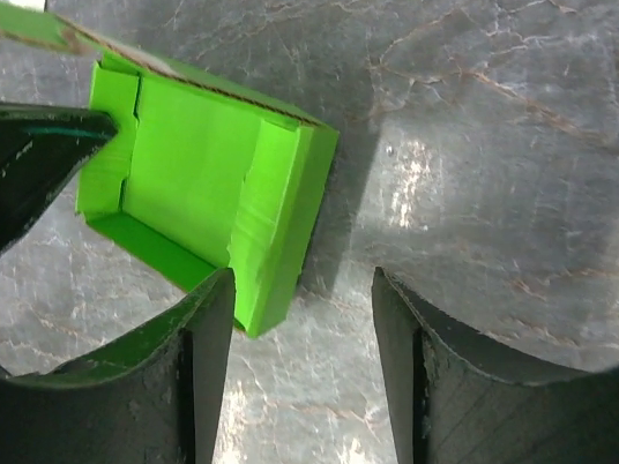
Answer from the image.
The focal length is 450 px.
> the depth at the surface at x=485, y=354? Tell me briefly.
The distance between the lens and the surface at x=485, y=354 is 81 mm.
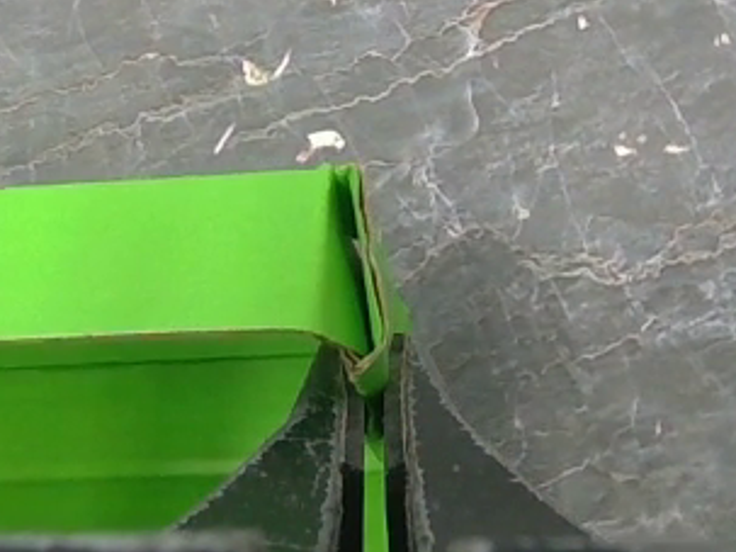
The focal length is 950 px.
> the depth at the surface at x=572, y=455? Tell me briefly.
The distance between the lens and the surface at x=572, y=455 is 178 mm.
